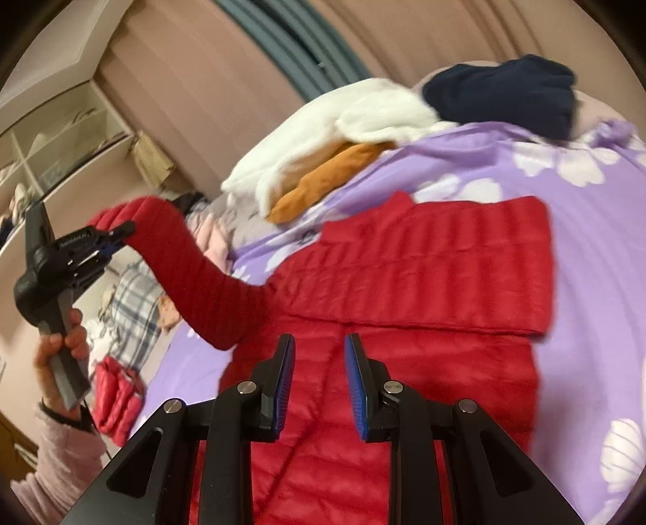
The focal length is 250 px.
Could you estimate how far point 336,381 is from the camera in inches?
8.77

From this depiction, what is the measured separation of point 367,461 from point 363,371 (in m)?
0.120

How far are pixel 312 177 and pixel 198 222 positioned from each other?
46.1 cm

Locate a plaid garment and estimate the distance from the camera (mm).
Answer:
[133, 302], 791 mm

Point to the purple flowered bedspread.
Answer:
(585, 250)

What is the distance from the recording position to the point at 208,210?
1195mm

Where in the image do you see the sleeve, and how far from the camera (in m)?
(189,274), 0.295 m

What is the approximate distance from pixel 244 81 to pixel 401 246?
122.4 centimetres

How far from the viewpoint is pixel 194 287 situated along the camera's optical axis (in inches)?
11.83

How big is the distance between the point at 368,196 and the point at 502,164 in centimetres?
25.5

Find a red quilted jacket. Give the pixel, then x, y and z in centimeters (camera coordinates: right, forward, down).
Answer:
(403, 290), at (8.3, 25.2, 1.4)

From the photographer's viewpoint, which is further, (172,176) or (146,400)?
(172,176)

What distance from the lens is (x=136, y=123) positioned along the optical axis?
1.072 metres

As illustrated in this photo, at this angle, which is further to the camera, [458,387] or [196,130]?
[196,130]

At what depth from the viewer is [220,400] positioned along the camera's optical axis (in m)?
0.068

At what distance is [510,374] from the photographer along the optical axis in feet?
0.420

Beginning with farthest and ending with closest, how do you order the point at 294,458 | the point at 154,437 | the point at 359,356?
the point at 294,458, the point at 359,356, the point at 154,437

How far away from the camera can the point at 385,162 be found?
0.407 metres

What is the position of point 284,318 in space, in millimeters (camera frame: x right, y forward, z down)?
(-58, 358, 60)

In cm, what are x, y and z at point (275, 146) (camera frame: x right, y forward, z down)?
(-11.1, 50.3, -29.8)

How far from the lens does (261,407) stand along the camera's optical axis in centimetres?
7.2
